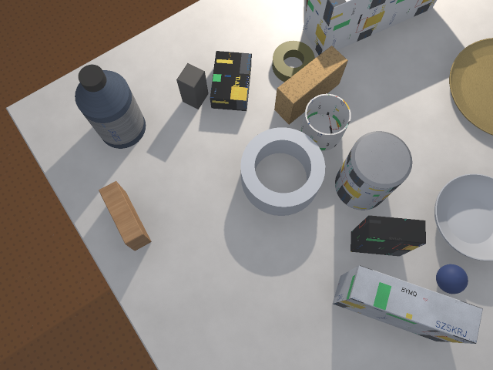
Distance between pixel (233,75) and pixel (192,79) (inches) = 2.7
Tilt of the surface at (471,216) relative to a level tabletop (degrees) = 0
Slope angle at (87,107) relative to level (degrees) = 52
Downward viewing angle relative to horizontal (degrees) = 72
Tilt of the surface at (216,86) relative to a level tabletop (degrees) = 0
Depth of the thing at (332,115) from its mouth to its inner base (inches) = 2.2
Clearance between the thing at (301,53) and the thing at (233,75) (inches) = 1.3
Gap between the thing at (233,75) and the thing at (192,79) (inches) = 0.3
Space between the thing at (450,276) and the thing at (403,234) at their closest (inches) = 1.9
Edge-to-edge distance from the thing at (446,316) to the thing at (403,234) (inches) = 1.4
